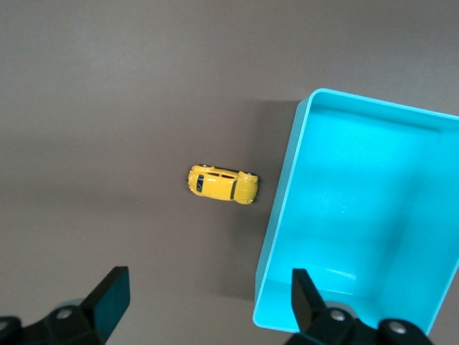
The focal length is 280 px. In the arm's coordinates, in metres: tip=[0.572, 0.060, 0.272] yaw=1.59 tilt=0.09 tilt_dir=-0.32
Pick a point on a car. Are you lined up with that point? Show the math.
Car: pixel (209, 181)
Where the gripper would land: (227, 180)
Offset right in the image ≈ -0.026 m
Offset up in the image ≈ -0.001 m
Image right, in the arm's axes = (cos(yaw), sin(yaw)) = (cos(1.59), sin(1.59)) = (-0.019, 1.000)
Image up, in the arm's axes = (-sin(yaw), cos(yaw)) = (-1.000, -0.019)
Move = offset right × image right + offset up × image up = -0.026 × (-0.019, 1.000) + (-0.001) × (-1.000, -0.019) = (0.001, -0.026) m
Goal = tip + move = (0.572, 0.060) + (0.001, -0.026) = (0.573, 0.034) m
Distance to move = √(0.001² + (-0.026)²) = 0.026 m
Lined up (within 0.02 m)? 0.026 ≥ 0.02, so no
